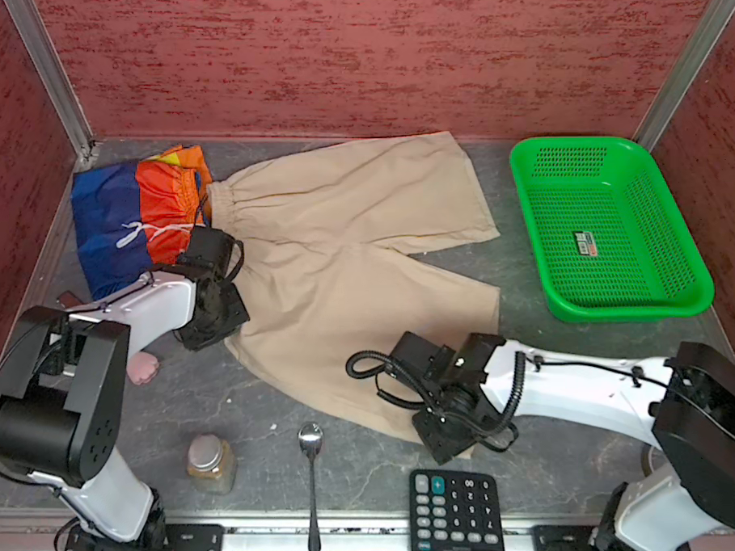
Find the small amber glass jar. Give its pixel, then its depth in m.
(210, 460), 0.723 m
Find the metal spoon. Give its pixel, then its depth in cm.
(311, 435), 84.7 cm
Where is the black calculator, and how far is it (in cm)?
(460, 529), 75.7 cm
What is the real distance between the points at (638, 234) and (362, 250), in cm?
51.2
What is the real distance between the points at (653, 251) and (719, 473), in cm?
66.1
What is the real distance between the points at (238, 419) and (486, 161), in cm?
69.9
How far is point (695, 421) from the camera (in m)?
0.444
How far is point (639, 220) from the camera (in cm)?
108.6
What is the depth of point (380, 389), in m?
0.709
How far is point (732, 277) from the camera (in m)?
1.012
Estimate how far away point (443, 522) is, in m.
0.764
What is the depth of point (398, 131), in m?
1.255
